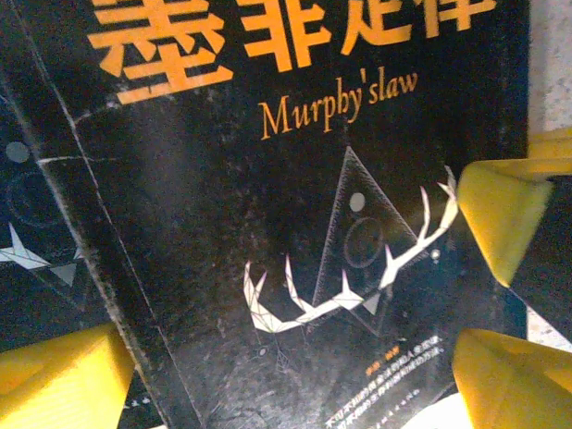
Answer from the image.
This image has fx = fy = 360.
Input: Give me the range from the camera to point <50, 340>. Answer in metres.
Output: 0.080
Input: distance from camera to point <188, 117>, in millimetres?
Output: 76
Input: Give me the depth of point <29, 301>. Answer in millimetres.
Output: 114
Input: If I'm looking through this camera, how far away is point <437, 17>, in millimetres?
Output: 105
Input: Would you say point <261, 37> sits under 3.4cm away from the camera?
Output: Nope
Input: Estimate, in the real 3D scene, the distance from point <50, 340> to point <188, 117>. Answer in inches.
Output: 2.3
